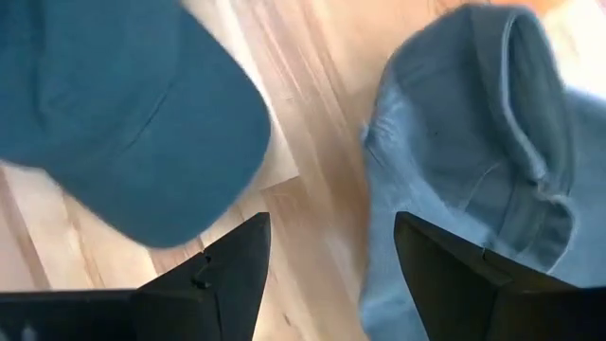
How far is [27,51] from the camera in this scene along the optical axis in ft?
0.51

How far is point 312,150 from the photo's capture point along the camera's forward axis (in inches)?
8.68

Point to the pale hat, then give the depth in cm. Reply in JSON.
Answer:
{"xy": [473, 142], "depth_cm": 18.2}

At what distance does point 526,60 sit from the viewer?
155 mm

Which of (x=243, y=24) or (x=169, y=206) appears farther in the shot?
(x=243, y=24)

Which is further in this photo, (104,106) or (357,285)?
(357,285)

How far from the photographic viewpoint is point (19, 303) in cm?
3.4

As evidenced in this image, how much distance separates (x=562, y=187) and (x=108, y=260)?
12.33 inches

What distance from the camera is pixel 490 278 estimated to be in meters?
0.06

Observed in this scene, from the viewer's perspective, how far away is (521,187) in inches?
7.05

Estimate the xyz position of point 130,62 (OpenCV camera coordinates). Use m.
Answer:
(-0.100, -0.060, 0.169)

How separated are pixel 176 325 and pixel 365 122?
0.19 m

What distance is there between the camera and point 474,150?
0.18m

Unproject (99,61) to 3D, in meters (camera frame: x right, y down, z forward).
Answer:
(-0.111, -0.058, 0.160)

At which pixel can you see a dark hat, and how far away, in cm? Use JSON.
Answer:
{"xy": [124, 104], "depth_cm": 17.4}

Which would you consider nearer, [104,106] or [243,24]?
[104,106]

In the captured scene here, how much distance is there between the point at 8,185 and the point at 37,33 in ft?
0.54

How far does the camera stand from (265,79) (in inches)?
8.76

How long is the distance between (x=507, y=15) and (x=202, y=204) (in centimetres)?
19.6
